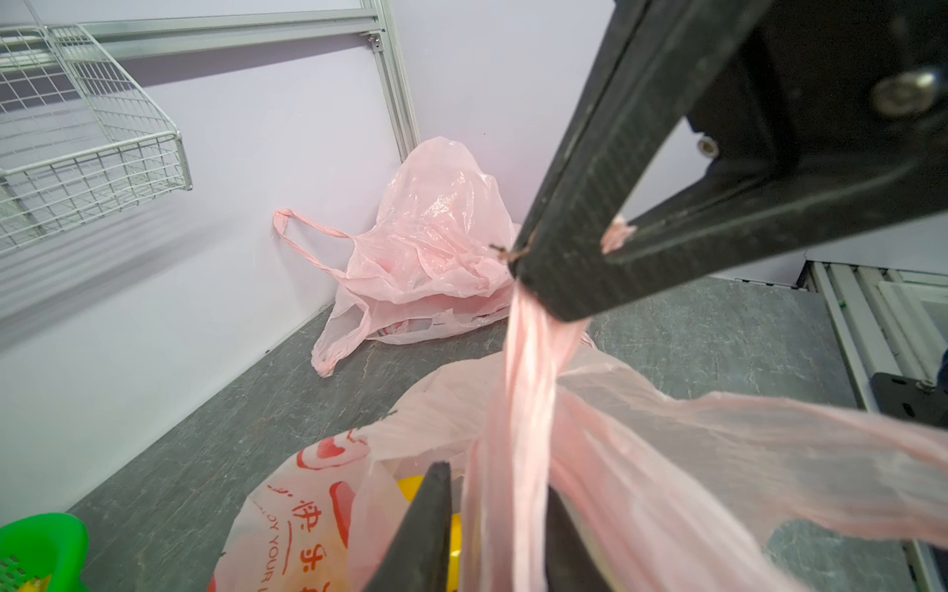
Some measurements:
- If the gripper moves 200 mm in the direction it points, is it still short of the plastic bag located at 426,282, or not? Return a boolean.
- True
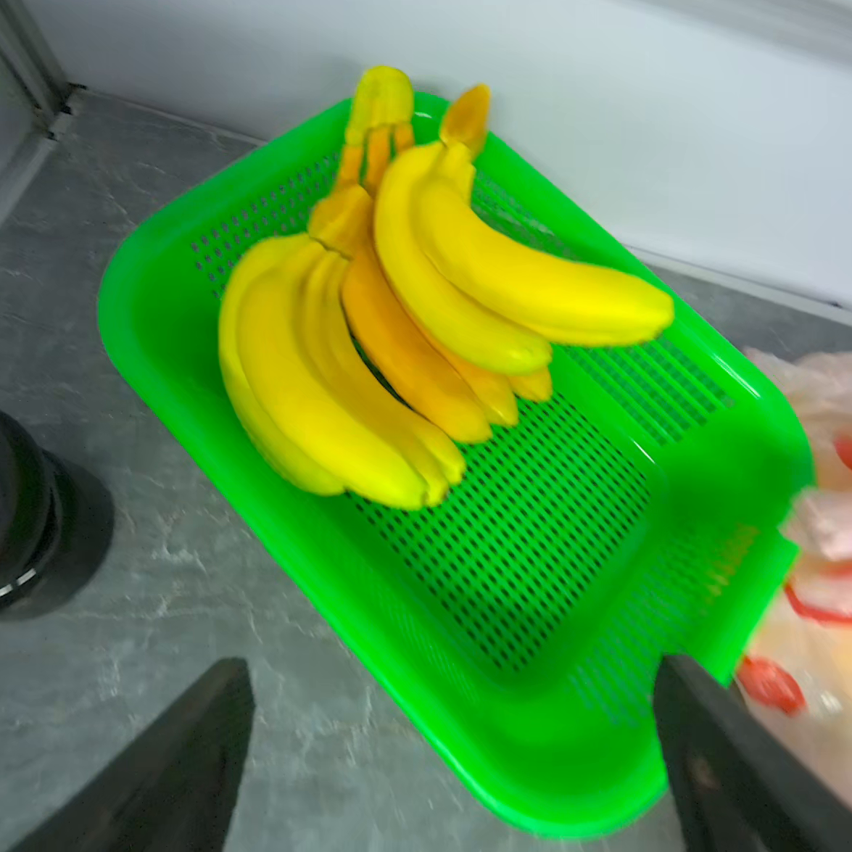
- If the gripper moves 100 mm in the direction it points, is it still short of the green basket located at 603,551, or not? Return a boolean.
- True
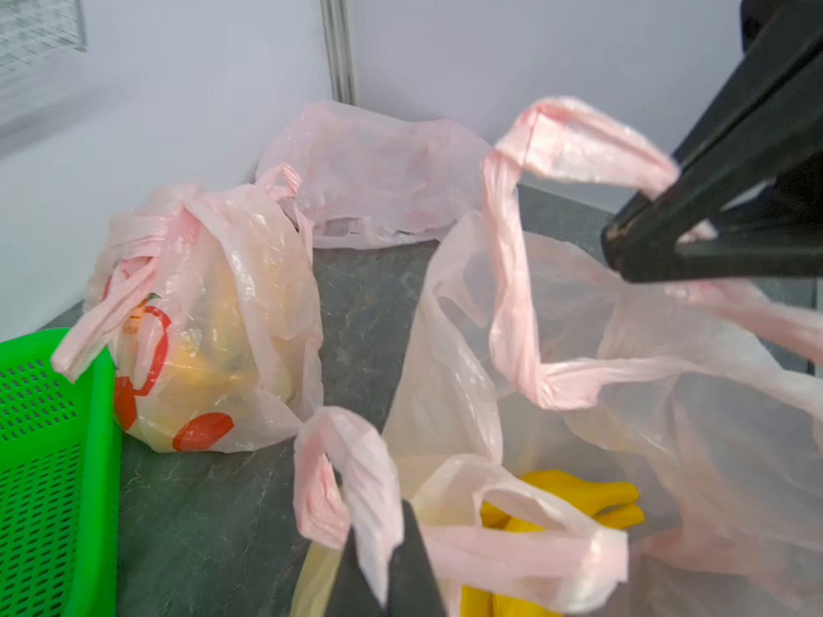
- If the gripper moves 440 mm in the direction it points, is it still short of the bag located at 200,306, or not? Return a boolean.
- False
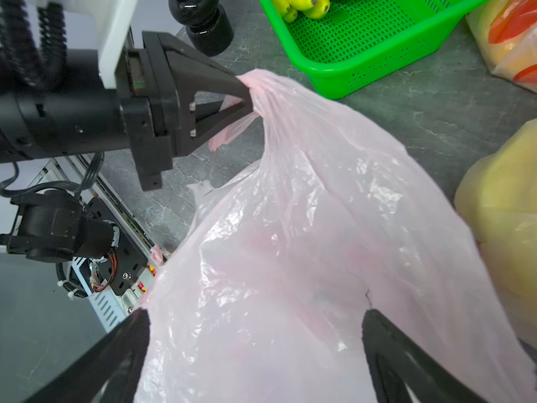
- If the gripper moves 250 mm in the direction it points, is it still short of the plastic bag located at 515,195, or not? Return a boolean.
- False
